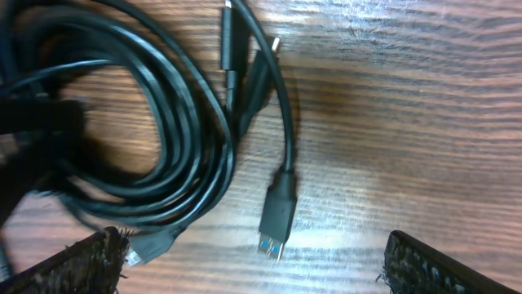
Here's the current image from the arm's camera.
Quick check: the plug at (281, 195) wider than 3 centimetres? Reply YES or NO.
NO
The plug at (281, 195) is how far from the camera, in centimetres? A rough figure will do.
12
